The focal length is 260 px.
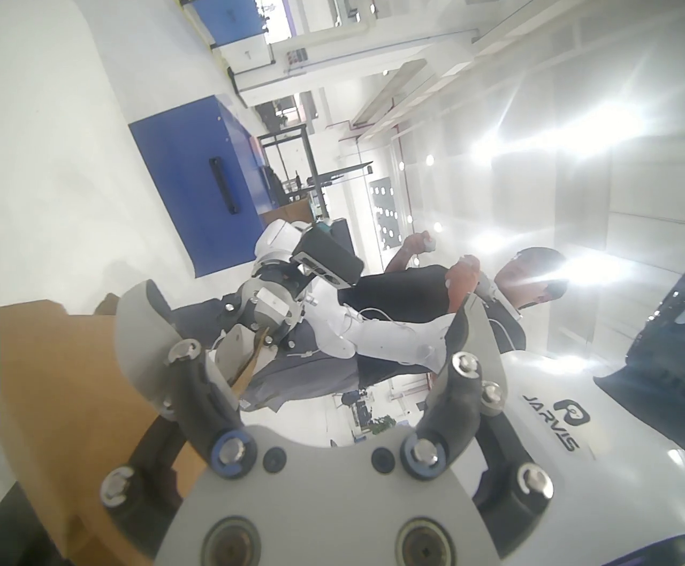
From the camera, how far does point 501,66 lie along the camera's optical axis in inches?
192.25

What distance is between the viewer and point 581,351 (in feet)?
15.583

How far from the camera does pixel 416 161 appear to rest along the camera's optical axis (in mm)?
7337

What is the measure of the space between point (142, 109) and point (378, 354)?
2527mm

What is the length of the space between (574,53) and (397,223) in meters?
4.815

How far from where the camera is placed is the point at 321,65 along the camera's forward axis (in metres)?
5.368

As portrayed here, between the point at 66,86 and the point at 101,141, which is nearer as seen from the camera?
the point at 66,86

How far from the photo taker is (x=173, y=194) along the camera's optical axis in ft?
1.945

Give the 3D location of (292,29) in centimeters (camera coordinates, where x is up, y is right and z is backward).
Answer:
(538.0, -85.2, -514.5)

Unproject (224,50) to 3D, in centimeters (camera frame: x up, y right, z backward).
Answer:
(445.2, -208.3, -464.2)

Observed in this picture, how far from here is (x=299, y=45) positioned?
5243 millimetres

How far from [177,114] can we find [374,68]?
22.753ft

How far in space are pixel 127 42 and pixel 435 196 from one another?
6.775 metres

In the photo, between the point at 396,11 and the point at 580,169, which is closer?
the point at 580,169

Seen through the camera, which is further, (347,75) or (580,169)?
(347,75)

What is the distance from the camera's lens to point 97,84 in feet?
1.429

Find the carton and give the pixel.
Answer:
[58,408]

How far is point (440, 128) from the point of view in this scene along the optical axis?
6.415 meters
